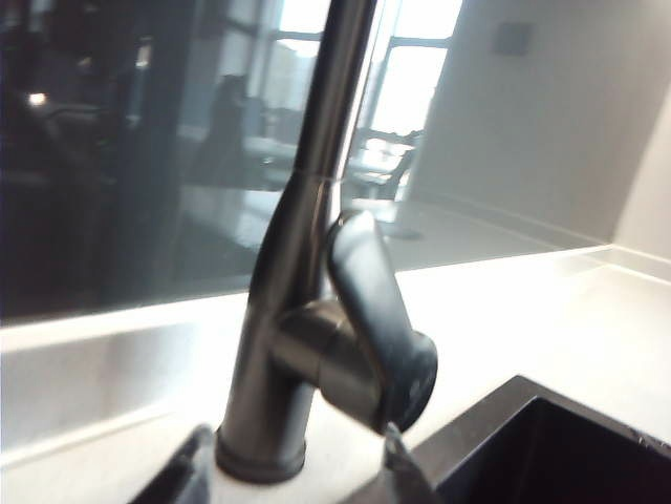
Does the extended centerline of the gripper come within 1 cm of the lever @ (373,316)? No
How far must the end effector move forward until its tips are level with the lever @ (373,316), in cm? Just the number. 6
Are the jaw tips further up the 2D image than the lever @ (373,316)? No
